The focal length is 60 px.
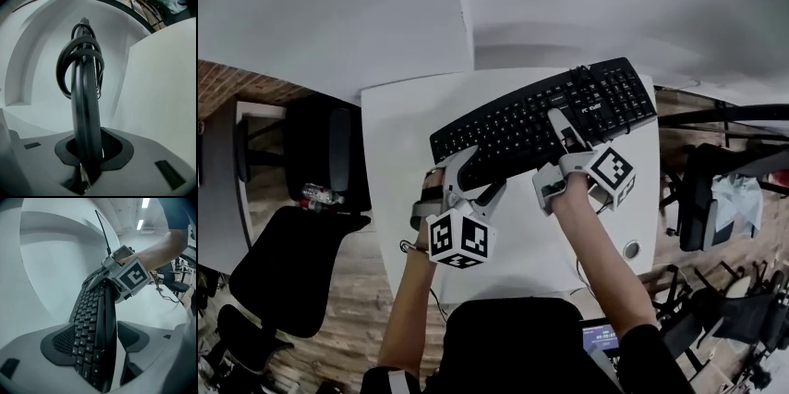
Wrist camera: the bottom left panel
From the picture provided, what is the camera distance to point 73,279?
53.1 centimetres

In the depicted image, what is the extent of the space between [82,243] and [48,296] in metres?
0.751

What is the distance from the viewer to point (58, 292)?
0.410 metres

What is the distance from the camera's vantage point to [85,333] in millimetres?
103

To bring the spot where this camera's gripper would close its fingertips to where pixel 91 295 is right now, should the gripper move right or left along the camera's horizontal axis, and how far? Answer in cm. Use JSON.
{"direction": "left", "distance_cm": 2.3}

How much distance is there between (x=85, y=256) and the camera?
0.654 m

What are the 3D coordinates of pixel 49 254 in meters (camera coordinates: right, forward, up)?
(-0.370, 0.301, 0.316)

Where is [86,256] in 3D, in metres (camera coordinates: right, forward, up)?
(-0.147, 0.668, 0.522)

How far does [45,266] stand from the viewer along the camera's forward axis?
29.8 cm

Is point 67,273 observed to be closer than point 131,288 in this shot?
No

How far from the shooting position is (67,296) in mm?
479

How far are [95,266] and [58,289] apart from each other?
68.4cm

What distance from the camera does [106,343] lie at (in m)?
0.076

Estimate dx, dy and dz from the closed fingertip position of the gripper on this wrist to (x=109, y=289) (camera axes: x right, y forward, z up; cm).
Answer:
(2.6, 3.7, 6.8)

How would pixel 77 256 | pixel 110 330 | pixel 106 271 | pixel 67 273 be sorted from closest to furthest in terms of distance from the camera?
pixel 110 330 < pixel 106 271 < pixel 67 273 < pixel 77 256

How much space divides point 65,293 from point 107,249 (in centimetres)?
63.5

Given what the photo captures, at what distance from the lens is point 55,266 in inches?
14.24

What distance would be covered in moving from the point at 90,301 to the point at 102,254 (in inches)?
49.31

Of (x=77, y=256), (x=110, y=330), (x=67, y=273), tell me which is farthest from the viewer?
(x=77, y=256)

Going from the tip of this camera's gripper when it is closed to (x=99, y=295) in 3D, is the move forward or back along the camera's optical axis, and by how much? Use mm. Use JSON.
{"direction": "forward", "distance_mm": 29}

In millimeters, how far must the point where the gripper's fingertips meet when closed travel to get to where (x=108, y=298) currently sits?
52

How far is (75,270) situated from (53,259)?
238 mm

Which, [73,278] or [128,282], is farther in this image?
[73,278]

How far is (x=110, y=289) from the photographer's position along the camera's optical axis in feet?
0.488

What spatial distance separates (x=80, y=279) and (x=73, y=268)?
0.143 meters

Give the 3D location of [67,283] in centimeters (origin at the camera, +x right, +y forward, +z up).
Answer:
(-27.6, 47.3, 10.8)

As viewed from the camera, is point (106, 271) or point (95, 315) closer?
point (95, 315)
